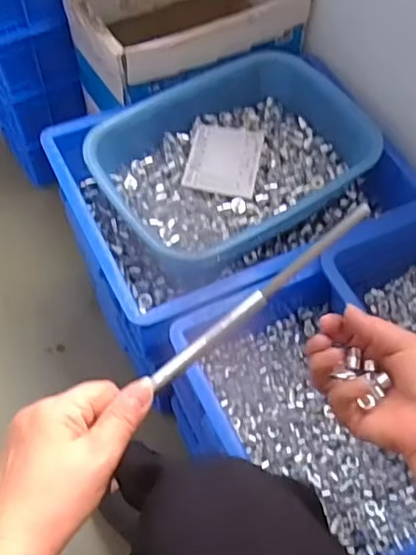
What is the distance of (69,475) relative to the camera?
34.2 cm

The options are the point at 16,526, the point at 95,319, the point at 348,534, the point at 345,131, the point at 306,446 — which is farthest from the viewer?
the point at 95,319

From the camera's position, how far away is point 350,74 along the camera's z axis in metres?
0.884

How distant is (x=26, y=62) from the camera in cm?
90.4

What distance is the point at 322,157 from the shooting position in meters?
0.806

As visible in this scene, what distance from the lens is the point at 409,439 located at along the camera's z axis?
413mm

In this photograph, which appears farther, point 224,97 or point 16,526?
point 224,97

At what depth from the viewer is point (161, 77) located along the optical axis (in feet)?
2.543

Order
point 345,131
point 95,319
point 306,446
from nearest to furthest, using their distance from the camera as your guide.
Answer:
point 306,446, point 345,131, point 95,319

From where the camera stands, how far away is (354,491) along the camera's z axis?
23.42 inches

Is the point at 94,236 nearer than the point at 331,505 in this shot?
No

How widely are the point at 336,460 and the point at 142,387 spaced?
0.323 metres

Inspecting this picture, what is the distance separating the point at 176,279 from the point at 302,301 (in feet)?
0.518

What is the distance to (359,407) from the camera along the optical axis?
17.44 inches

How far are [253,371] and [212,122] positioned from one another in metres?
0.356

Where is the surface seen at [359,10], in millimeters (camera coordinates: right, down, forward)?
(213, -375, 823)

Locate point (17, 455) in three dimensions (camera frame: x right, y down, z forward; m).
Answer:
(-0.113, 0.105, 0.353)

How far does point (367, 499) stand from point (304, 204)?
1.112 feet

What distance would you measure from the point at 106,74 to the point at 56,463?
0.593 meters

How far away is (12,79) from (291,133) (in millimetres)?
437

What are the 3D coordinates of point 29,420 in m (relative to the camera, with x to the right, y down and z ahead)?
(-0.108, 0.087, 0.362)

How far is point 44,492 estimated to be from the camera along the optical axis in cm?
33.6

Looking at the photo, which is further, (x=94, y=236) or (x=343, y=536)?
(x=94, y=236)
